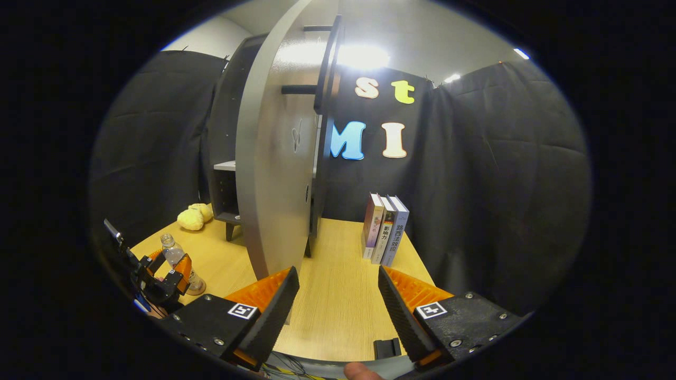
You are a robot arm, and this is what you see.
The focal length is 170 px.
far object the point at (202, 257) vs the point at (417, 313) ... point at (202, 257)
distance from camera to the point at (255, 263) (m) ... 0.129
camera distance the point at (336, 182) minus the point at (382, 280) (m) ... 0.837
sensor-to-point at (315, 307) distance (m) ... 0.333
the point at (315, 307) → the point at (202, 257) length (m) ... 0.409
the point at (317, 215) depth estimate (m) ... 0.485
